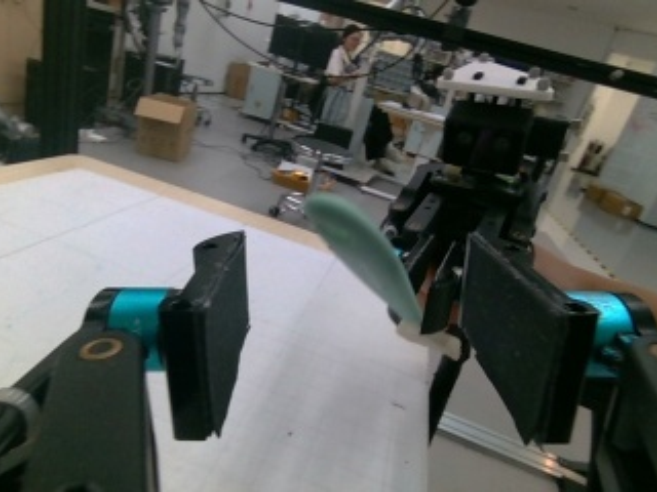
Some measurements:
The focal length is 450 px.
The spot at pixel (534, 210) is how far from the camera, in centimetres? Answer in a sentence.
In camera coordinates, the spot at pixel (534, 210) has a depth of 24.1 cm.

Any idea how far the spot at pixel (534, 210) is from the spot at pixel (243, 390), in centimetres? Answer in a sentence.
The direct distance between the spot at pixel (534, 210) and the spot at pixel (243, 390) works out to 21.7 cm.

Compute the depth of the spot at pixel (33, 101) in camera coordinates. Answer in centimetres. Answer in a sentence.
The spot at pixel (33, 101) is at a depth of 261.4 cm.

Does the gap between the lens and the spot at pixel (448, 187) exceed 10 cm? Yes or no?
yes

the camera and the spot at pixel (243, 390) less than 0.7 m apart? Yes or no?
yes

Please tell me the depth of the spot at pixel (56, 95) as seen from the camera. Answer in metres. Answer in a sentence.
Relative to the camera, the spot at pixel (56, 95) sits at a depth of 1.194 m.

